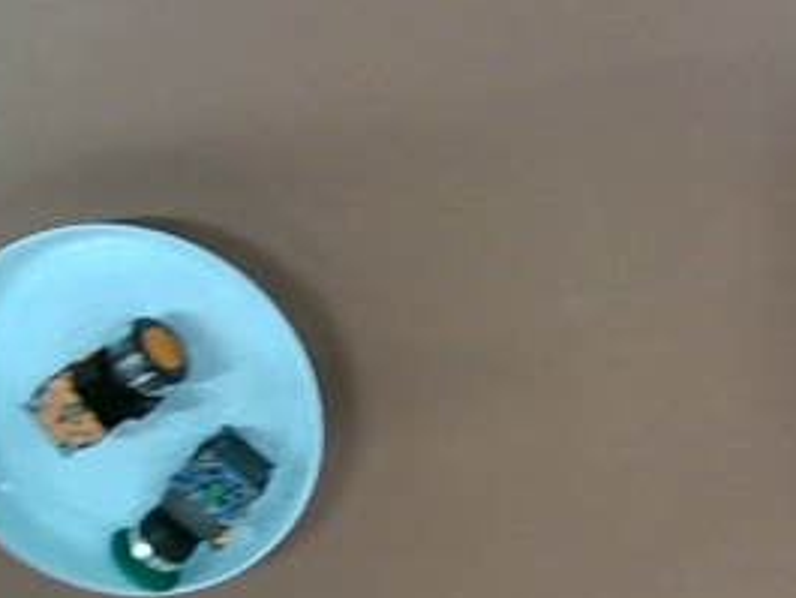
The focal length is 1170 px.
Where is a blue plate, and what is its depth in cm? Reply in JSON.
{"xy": [43, 302], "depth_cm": 54.1}
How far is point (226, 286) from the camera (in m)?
0.532
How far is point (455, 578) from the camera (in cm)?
57.7
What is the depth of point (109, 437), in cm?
55.9
